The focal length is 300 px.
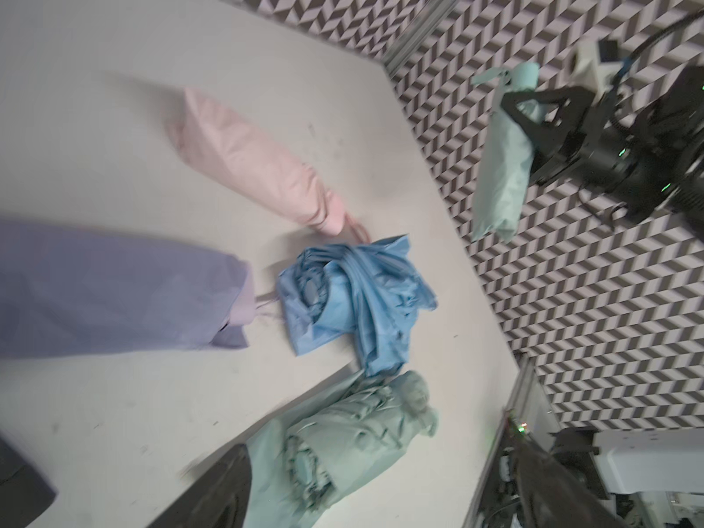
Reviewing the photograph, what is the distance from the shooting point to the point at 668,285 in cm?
51.2

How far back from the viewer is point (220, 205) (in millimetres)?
302

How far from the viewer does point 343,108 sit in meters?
0.514

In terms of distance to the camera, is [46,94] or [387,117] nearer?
[46,94]

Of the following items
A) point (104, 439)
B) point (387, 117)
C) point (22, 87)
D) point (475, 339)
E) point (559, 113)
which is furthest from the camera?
point (387, 117)

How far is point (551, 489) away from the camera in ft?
0.221

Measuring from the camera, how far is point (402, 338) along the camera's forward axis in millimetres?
346

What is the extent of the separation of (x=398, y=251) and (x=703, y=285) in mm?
586

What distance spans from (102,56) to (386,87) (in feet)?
1.679

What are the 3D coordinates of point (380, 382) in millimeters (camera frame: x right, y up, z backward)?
(34, -131, -337)

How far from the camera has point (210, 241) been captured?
283 millimetres

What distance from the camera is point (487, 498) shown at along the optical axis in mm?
402

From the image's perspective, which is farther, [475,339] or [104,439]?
[475,339]

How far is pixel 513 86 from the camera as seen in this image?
1.076 ft

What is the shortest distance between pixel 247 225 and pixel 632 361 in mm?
764

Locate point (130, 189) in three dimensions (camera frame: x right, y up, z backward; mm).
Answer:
(-180, 56, -256)

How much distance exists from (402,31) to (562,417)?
2.973 feet

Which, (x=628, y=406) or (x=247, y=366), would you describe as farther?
(x=628, y=406)

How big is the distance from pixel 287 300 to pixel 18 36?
0.891 feet

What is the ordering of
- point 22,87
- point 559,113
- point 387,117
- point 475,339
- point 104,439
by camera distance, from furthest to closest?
point 387,117, point 475,339, point 559,113, point 22,87, point 104,439

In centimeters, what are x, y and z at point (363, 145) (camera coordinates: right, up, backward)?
(2.2, 18.5, -51.2)

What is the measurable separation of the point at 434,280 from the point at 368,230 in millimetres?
162

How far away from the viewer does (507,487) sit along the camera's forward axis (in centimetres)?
42.5
